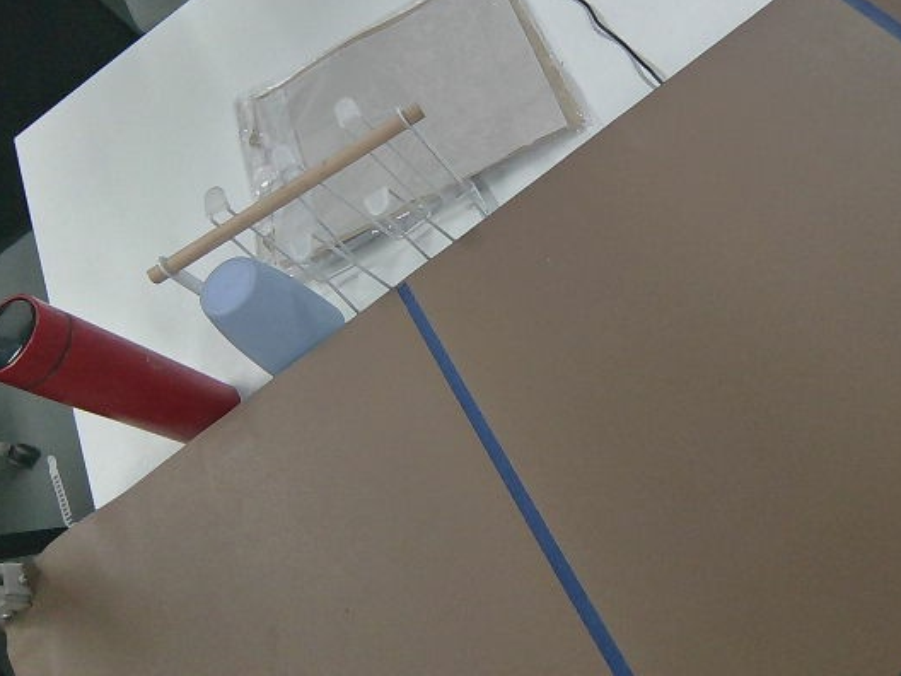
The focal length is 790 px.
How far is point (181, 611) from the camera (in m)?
0.56
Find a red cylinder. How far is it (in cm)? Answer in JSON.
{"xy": [110, 388], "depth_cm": 60.3}
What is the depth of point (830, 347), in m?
0.49
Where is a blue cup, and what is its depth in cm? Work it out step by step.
Position in the image: (272, 308)
Edge pixels: (211, 272), (312, 348)
Span in pixels = sqrt((312 - 211)^2 + (348 - 272)^2) = 126 px
Actual span ≈ 9.6 cm
Distance from the camera = focal length * actual span / span in pixels = 790 * 9.6 / 126 = 60.2 cm
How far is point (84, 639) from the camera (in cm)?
58.4
